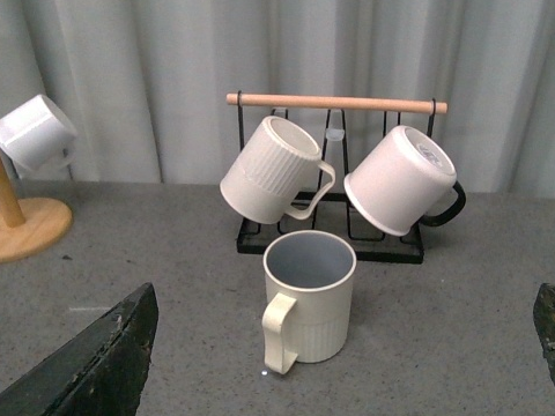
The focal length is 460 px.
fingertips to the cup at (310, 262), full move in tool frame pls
0.2 cm to the right, 22.0 cm down and 28.6 cm forward
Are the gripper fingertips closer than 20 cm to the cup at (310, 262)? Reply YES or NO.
NO
